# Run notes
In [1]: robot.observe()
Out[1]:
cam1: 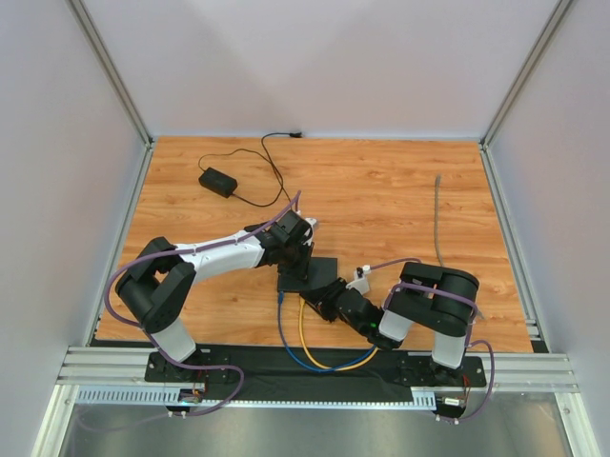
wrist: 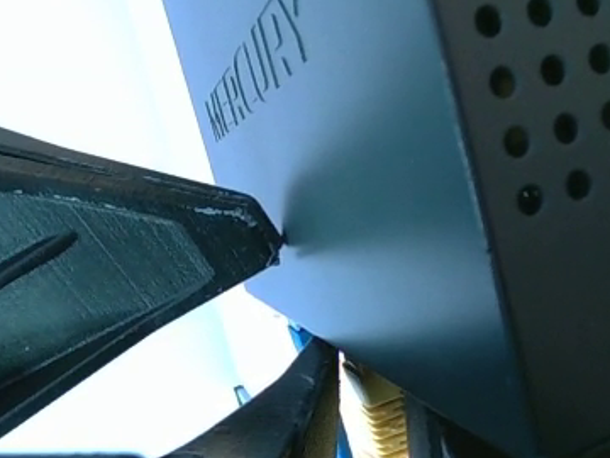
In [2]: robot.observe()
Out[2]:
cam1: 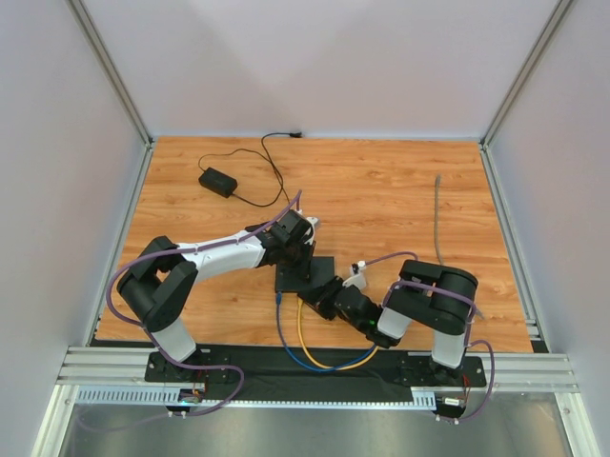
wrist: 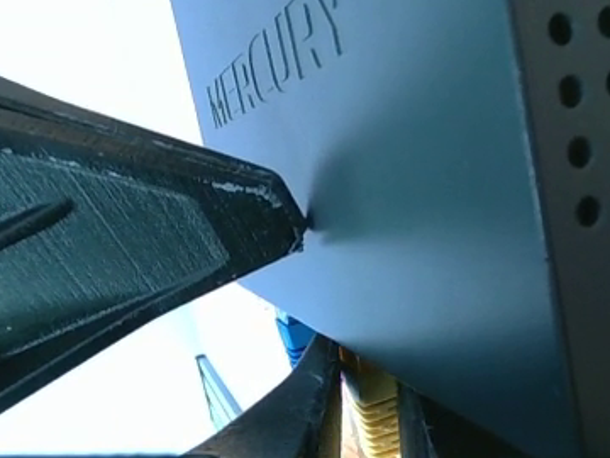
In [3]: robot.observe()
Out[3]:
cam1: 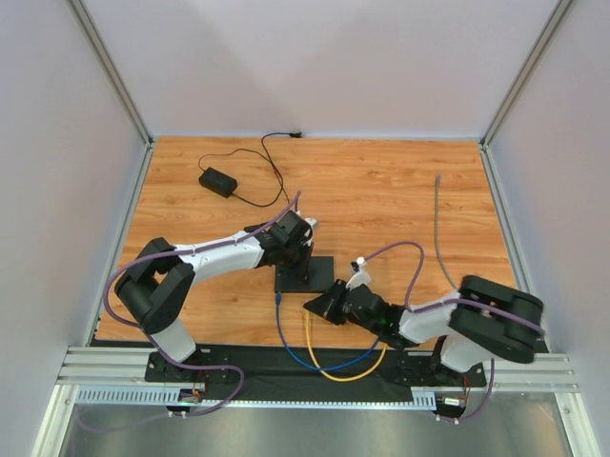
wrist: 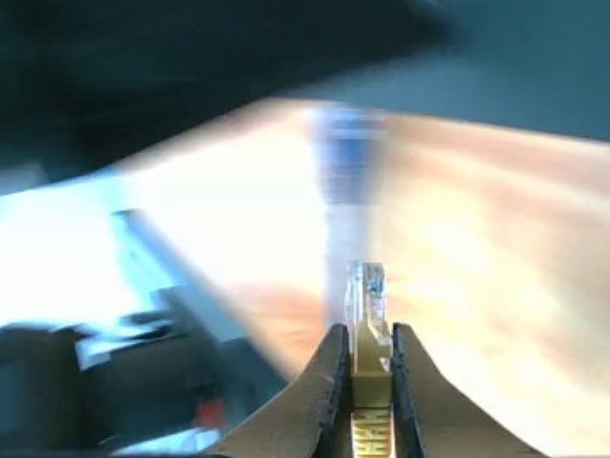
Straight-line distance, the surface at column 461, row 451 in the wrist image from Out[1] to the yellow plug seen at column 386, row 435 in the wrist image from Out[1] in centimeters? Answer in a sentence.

I'd say 6.3 centimetres.

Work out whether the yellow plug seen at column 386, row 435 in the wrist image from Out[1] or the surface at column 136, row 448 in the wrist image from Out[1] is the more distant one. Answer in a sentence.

That would be the surface at column 136, row 448 in the wrist image from Out[1].

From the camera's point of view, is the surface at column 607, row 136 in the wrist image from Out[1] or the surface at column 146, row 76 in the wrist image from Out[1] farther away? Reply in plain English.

The surface at column 146, row 76 in the wrist image from Out[1], by depth.

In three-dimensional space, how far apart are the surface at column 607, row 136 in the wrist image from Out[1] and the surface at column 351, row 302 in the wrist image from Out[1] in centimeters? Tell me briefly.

5.0 centimetres or so.

